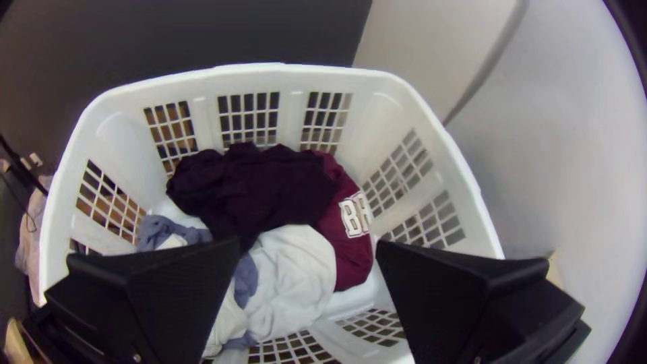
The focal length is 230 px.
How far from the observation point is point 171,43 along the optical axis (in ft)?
2.010

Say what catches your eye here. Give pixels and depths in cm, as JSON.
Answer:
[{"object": "white basket", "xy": [431, 127], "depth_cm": 31.4}, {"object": "bunched dark garment", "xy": [263, 189], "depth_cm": 36.9}]

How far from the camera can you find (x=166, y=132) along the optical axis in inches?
12.97

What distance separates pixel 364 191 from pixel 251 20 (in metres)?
0.692

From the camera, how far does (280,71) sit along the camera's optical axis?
0.310 m

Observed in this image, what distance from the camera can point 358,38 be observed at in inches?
31.95

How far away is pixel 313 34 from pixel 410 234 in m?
0.792

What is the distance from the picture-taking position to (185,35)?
0.609 meters

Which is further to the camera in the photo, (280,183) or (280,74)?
(280,183)

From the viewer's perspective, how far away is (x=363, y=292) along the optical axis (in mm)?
426

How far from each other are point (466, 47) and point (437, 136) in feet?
1.052

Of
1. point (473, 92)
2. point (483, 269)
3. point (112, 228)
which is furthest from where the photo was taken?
point (473, 92)

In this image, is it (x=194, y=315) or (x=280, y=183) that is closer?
(x=194, y=315)

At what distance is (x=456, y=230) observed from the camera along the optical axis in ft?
0.905

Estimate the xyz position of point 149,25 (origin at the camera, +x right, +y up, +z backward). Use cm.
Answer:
(-53.9, 55.0, -51.3)

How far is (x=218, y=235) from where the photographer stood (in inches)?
14.83

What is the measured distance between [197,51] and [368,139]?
0.708 m

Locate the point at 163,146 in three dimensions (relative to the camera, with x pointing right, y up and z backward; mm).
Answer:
(-252, 70, -348)
